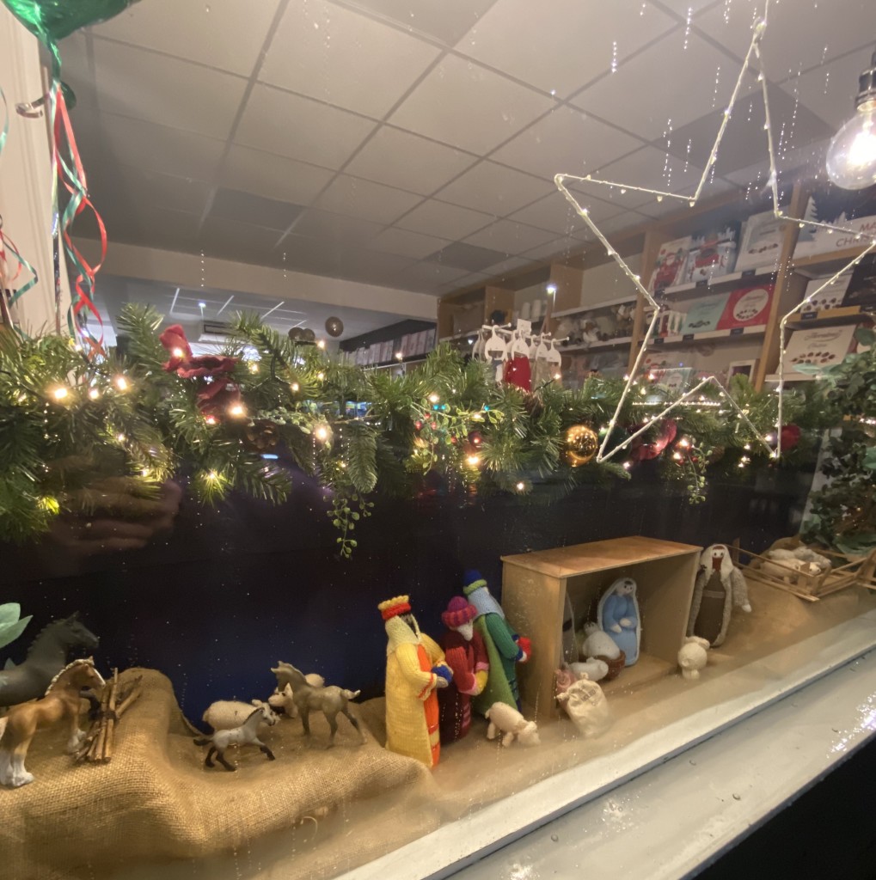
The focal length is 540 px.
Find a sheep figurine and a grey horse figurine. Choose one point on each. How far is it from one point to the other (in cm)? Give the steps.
Sheep figurine: pixel (232, 713), depth ≈ 75.3 cm
Grey horse figurine: pixel (316, 699), depth ≈ 76.9 cm
Difference across the image ≈ 11.4 cm
Depth difference = 76.9 - 75.3 = 1.6 cm
Straight-line distance = √(difference across the image² + depth difference²) = √(11.4² + 1.6²) = 11.5 cm
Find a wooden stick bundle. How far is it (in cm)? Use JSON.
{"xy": [107, 720], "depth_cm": 64.3}
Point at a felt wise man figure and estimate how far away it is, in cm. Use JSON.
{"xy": [412, 684], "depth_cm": 79.7}
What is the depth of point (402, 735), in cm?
81.2
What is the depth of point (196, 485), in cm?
74.2
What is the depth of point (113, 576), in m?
0.760
